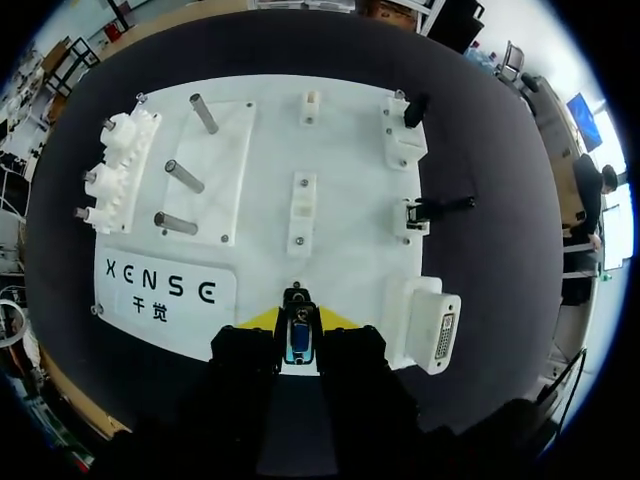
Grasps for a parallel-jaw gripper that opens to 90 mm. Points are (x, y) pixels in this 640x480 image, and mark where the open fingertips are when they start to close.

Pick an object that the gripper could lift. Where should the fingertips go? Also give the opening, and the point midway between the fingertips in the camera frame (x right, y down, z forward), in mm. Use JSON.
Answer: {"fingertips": [[286, 109], [332, 111]], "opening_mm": 37, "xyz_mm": [1, -102, 153]}

